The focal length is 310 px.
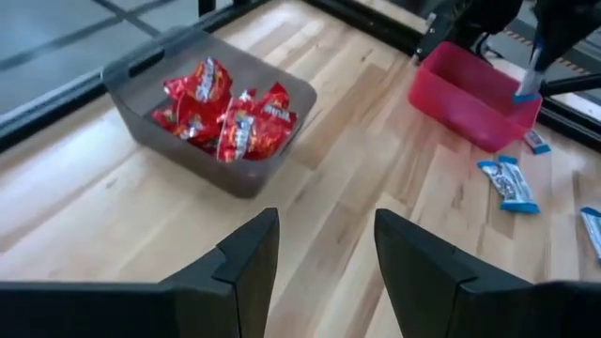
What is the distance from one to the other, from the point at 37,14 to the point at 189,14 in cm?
81.2

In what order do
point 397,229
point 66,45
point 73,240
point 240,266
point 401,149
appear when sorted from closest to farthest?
1. point 240,266
2. point 397,229
3. point 73,240
4. point 401,149
5. point 66,45

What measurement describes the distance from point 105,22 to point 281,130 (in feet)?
6.62

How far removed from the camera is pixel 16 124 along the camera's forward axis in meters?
0.32

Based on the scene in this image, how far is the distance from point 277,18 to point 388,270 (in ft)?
1.93

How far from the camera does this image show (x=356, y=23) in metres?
0.62

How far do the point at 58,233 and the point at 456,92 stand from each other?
52.1cm

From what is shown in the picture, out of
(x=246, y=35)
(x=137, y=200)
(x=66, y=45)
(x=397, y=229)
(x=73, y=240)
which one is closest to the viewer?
(x=397, y=229)

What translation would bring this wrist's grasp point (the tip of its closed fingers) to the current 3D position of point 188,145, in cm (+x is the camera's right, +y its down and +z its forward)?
(-12.4, -4.5, 19.3)

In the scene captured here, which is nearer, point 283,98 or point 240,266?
point 240,266

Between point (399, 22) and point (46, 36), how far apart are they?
1.88m

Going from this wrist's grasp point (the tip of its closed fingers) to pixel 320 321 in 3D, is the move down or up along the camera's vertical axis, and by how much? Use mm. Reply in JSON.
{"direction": "down", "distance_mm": 123}

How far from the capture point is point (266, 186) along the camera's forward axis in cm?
35.8

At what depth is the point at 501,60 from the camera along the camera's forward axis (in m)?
0.68

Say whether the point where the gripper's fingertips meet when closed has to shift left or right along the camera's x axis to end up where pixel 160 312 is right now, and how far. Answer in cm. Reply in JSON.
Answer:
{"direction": "left", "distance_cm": 2.7}

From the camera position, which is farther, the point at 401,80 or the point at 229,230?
the point at 401,80

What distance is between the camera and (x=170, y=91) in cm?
32.9

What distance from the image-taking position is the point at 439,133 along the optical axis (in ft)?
1.59

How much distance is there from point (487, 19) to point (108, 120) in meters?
0.59

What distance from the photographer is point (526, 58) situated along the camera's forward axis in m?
2.65

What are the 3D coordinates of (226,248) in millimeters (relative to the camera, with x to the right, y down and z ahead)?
(-18, 18, 73)

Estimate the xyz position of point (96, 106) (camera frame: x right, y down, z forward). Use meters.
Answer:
(-0.252, -0.079, 0.368)

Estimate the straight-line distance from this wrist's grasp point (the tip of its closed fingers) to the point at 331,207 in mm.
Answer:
254

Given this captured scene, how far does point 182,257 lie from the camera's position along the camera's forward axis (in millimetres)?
292

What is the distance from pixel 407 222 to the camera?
0.09 meters

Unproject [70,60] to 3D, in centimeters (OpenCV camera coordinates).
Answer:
(-118.1, -56.7, 153.6)

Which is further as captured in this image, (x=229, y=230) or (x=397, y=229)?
(x=229, y=230)
